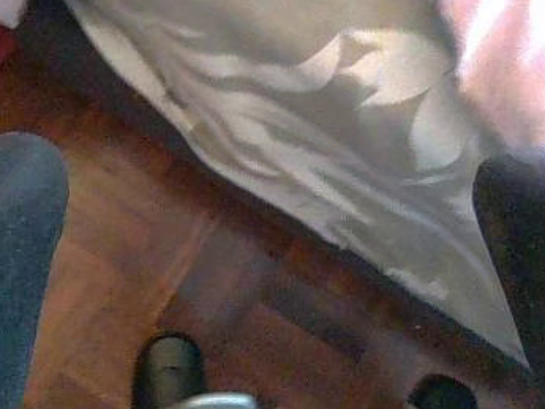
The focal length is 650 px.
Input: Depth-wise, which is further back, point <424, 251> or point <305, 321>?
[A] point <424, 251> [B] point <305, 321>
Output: [B] point <305, 321>
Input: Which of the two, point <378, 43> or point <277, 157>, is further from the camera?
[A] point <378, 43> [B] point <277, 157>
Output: [B] point <277, 157>
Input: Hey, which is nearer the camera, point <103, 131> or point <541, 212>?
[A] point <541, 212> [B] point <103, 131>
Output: [A] point <541, 212>
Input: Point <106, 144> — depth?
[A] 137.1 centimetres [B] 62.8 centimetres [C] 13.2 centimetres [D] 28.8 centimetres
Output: [B] 62.8 centimetres
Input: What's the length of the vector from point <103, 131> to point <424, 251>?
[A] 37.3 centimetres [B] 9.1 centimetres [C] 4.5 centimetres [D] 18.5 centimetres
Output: [A] 37.3 centimetres
